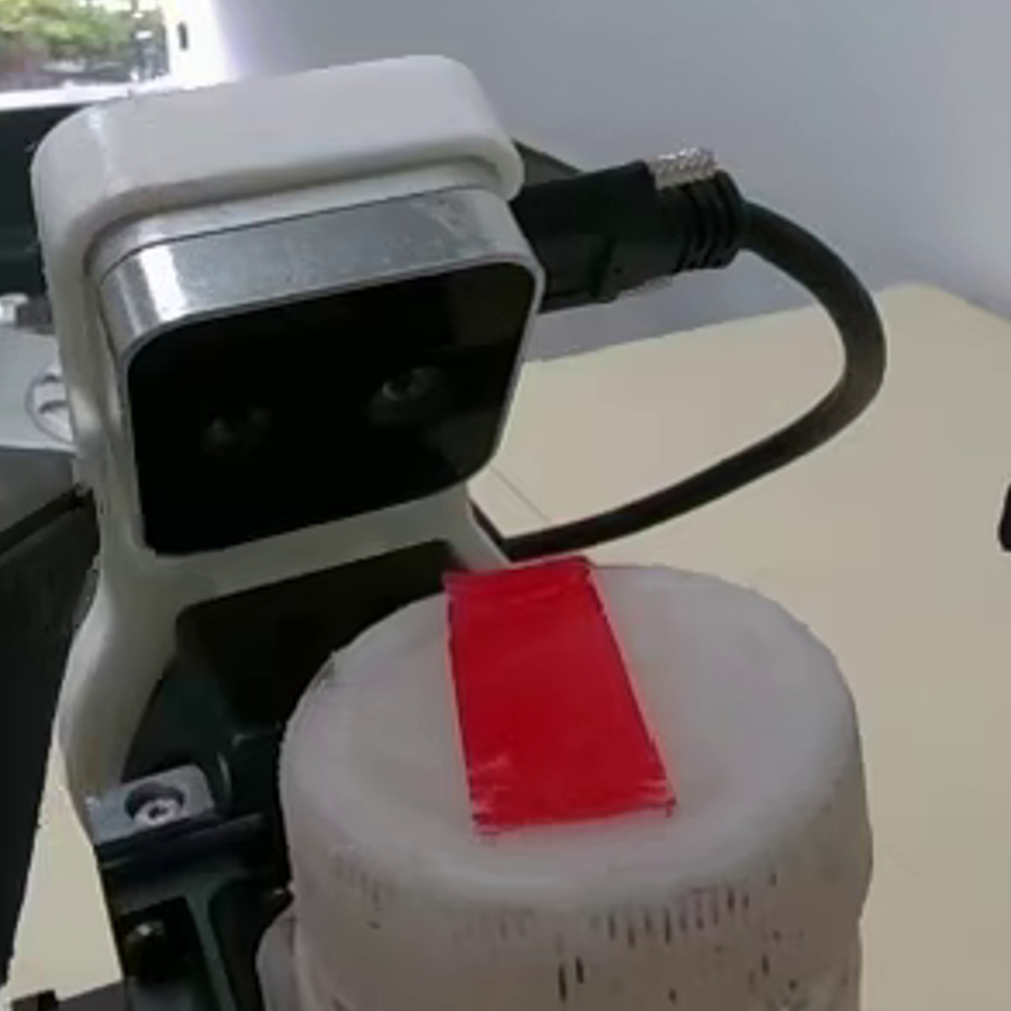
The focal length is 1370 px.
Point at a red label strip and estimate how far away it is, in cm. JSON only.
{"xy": [557, 740], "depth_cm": 8.5}
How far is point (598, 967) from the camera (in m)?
0.075
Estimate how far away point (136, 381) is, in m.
0.120
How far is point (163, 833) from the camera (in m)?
0.136
